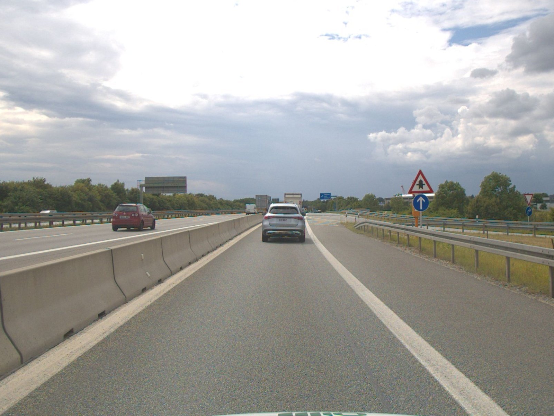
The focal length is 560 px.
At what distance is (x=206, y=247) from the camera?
18060mm

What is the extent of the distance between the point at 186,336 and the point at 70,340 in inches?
50.0

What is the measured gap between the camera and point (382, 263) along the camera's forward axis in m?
15.1

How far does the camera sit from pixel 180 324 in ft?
23.5

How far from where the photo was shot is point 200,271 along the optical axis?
42.7ft

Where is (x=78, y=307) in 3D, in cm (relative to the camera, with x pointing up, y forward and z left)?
(-120, 713, 250)

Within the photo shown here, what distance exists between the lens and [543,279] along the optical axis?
461 inches

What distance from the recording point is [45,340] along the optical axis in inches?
232

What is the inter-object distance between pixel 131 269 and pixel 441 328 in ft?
17.8

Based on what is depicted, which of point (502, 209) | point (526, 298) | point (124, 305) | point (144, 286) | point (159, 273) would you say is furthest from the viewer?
point (502, 209)

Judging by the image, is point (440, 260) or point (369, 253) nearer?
point (440, 260)

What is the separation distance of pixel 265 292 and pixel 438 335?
12.8 ft

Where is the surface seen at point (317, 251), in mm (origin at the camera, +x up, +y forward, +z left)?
(-1413, 19075, -1380)

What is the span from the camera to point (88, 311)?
7282mm

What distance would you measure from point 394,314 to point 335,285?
311cm

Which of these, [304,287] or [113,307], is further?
[304,287]

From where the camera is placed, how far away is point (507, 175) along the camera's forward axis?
55.9 metres

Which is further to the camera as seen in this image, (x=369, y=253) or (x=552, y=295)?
(x=369, y=253)

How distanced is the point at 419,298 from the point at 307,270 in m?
4.44

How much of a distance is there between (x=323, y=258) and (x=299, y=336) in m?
10.1

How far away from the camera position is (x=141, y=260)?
1047 centimetres

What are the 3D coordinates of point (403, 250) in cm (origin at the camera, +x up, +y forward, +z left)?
(-142, 1973, -449)

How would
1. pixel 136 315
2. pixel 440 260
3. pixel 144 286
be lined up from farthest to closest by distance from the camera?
pixel 440 260 → pixel 144 286 → pixel 136 315
